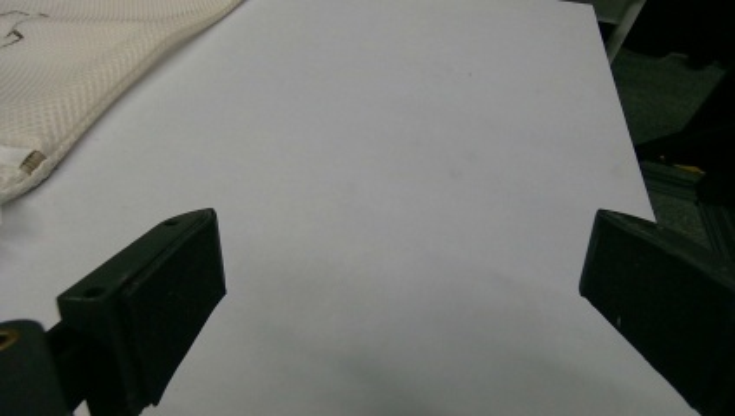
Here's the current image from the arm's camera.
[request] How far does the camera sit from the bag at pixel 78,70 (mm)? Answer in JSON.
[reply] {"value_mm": 258}
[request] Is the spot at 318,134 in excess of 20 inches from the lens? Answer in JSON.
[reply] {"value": false}
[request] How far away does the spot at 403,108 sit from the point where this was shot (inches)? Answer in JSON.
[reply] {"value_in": 10.0}
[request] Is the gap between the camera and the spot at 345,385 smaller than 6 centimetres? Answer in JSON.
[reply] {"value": false}
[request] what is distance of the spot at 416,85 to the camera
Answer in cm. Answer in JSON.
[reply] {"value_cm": 27.2}
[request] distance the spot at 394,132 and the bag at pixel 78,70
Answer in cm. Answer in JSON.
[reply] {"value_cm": 22.2}
